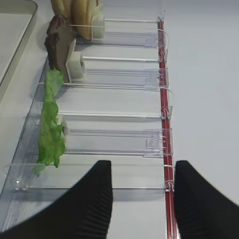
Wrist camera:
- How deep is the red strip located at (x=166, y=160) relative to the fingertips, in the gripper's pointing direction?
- The red strip located at (x=166, y=160) is 0.177 m ahead.
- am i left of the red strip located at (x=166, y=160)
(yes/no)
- Yes
